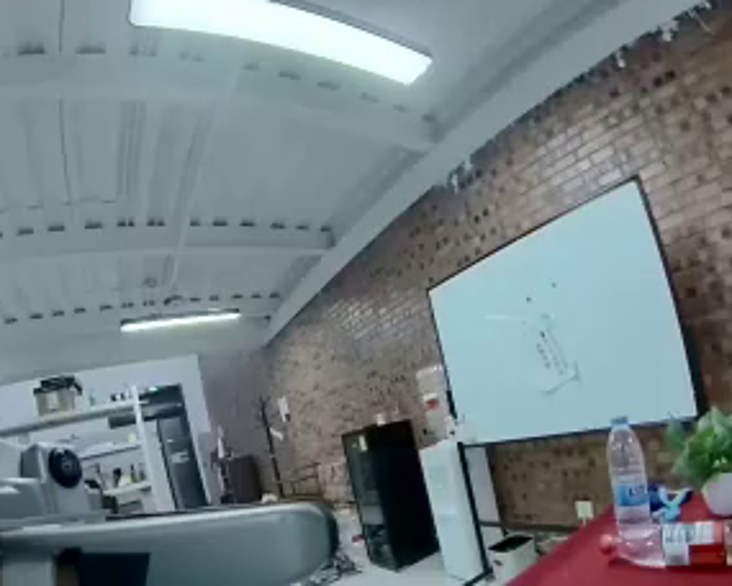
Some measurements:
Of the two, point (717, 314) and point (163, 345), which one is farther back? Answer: point (163, 345)
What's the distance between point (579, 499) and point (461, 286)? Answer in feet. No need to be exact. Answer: about 4 feet
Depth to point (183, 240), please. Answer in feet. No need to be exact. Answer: about 10 feet
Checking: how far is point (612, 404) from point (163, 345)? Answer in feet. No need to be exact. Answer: about 16 feet
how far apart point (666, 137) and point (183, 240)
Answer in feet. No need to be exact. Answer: about 10 feet
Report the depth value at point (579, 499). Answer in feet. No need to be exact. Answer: about 5 feet
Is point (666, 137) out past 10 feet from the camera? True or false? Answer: false
